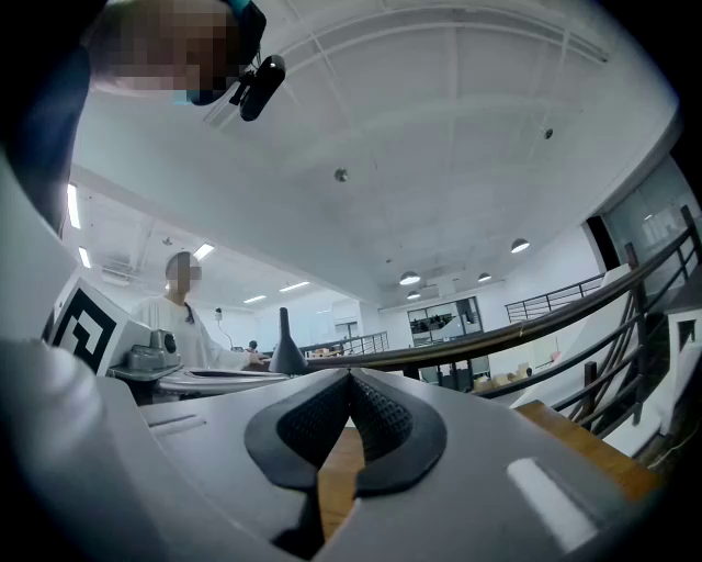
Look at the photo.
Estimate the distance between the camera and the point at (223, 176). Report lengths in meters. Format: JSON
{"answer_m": 1.39}

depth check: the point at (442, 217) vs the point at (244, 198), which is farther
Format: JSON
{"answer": "point at (442, 217)"}

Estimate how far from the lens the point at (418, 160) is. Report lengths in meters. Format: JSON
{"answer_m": 2.22}

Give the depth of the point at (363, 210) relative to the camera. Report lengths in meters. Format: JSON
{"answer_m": 3.15}

